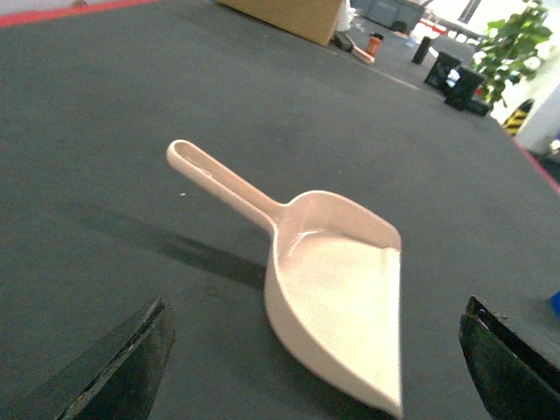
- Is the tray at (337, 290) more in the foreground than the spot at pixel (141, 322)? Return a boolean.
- false
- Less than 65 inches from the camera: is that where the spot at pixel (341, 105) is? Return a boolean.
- true
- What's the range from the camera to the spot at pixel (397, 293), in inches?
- roughly 16.0 inches
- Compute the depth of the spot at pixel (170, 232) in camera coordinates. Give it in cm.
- roughly 37.9 centimeters
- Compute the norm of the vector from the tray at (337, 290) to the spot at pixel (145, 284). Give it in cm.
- roughly 19.9 centimeters
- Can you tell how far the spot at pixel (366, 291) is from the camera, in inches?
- roughly 15.8 inches
